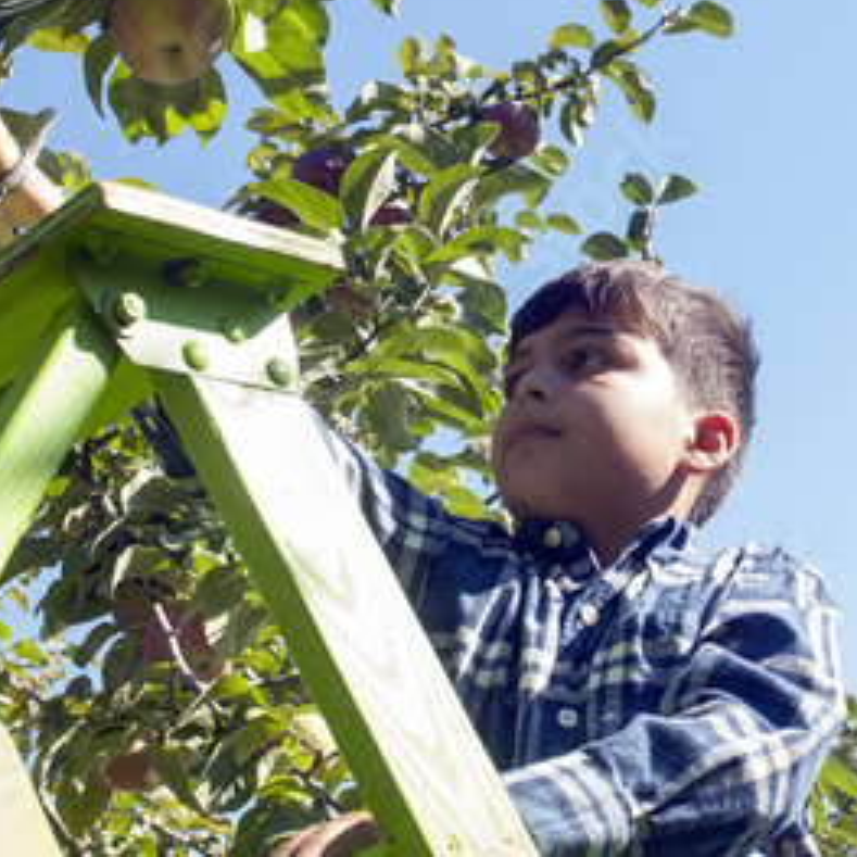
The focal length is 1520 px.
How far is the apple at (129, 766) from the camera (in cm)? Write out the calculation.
Edges: (102, 773), (155, 773)
Real size ~ 7.6 cm
Size in pixels = 155 - 102 = 53 px
Distance = focal length * real size / size in pixels = 1520 * 7.6 / 53 = 218.0 cm
